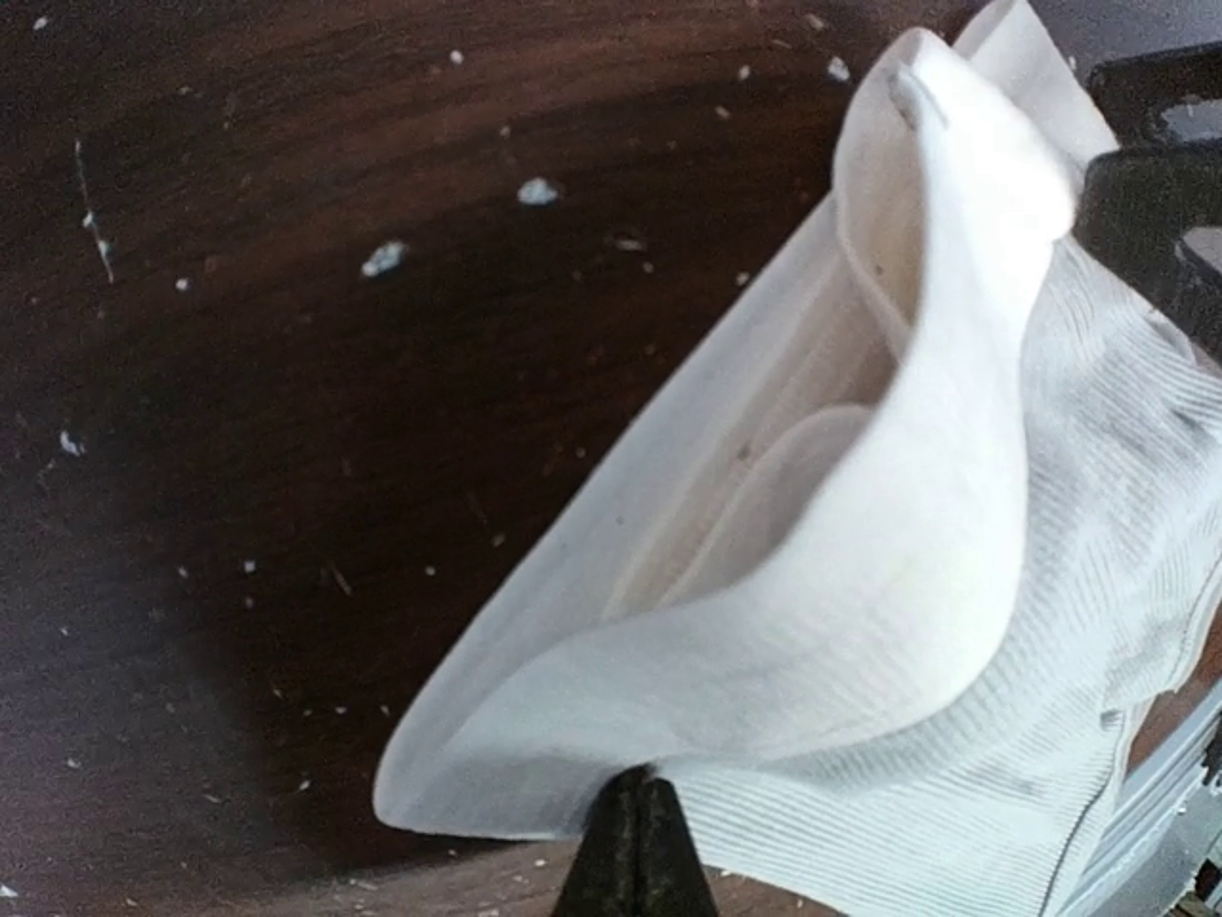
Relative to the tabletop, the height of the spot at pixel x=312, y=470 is 0 mm.
